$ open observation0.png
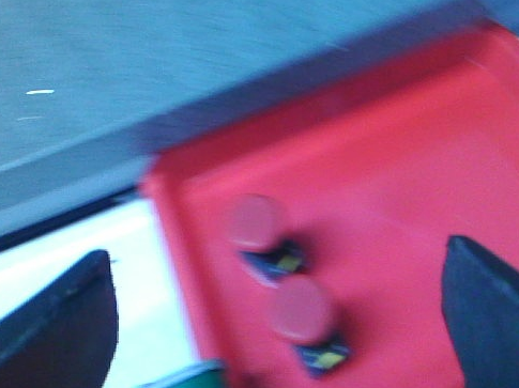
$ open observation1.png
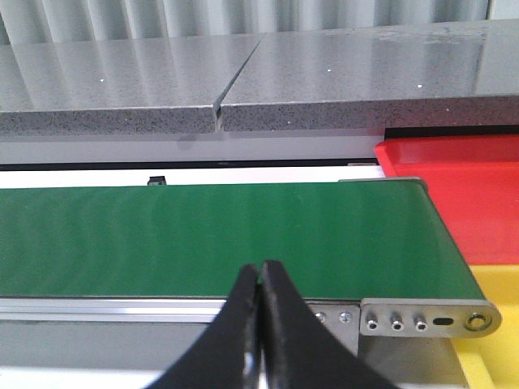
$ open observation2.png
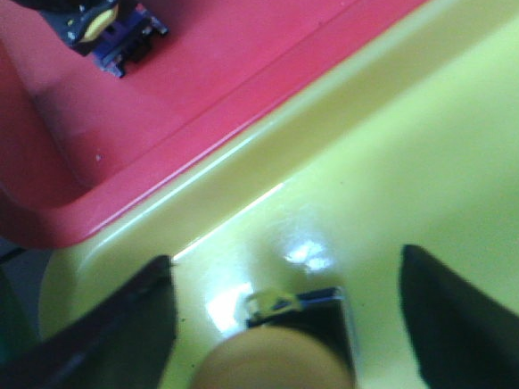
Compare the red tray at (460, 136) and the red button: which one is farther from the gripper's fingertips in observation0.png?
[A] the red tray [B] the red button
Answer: A
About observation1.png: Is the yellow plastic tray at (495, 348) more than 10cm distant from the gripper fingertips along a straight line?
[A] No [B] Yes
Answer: B
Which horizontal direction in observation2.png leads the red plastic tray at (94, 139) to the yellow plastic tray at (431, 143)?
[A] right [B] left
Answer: A
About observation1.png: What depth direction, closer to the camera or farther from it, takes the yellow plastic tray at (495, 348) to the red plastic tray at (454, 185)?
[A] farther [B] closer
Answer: A
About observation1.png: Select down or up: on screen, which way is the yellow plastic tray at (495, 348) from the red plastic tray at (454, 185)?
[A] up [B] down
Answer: B
